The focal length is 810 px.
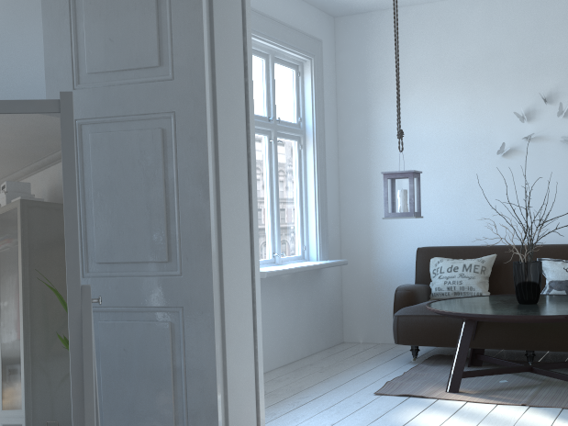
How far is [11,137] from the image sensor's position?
98.3 inches

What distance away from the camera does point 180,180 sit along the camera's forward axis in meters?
3.00

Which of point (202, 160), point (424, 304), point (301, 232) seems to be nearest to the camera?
point (202, 160)

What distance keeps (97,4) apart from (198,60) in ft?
1.53

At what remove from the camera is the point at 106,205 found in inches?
122

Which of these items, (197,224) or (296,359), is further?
(296,359)

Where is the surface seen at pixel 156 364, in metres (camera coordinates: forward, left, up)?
(3.03, 0.48, -0.57)

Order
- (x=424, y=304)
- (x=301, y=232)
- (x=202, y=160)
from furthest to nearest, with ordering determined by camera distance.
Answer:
(x=301, y=232) > (x=424, y=304) > (x=202, y=160)

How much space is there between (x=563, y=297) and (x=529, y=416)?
1.50 m

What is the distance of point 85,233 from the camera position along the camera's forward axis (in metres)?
3.13

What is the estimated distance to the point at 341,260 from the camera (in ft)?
21.5

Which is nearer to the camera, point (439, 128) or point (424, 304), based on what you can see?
point (424, 304)

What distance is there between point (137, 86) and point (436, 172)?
13.5 ft

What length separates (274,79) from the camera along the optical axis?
614 centimetres

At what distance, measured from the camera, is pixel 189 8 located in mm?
2991

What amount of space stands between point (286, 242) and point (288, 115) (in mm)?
1000

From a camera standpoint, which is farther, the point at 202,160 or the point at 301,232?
the point at 301,232

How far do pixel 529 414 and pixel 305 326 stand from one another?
7.89ft

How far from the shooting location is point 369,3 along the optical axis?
22.1ft

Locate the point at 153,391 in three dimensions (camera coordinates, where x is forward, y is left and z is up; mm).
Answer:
(3035, 494, -675)

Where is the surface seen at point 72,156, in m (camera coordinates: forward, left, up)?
(2.51, 0.65, 0.17)

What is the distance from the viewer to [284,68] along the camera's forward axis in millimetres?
6404

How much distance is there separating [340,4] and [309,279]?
7.34 feet
